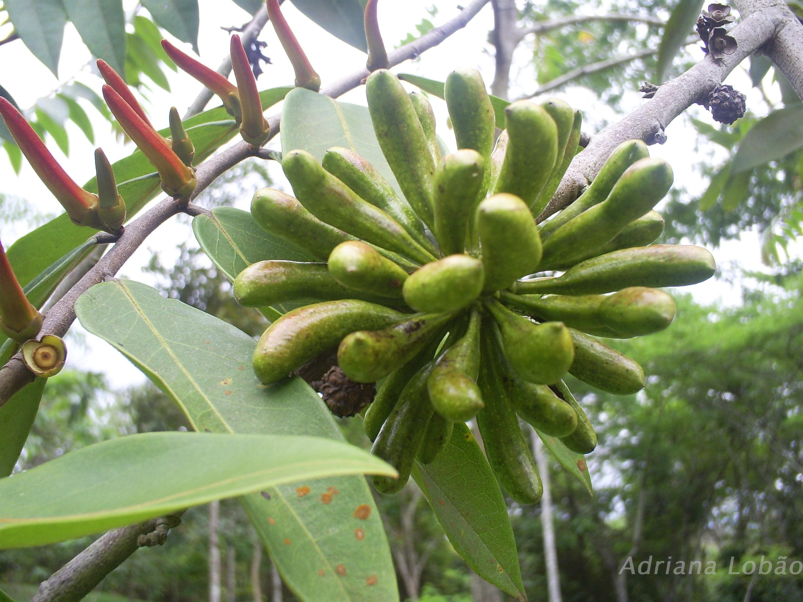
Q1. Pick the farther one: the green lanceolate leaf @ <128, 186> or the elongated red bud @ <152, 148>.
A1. The green lanceolate leaf is farther.

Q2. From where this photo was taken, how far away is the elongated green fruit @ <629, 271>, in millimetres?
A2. 150 mm, roughly.

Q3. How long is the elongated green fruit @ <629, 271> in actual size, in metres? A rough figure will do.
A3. Maybe 0.04 m.

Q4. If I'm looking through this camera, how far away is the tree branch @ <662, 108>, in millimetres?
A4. Around 199 mm.

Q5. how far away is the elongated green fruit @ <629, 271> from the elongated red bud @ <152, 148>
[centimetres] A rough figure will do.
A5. I'd say 11 cm.

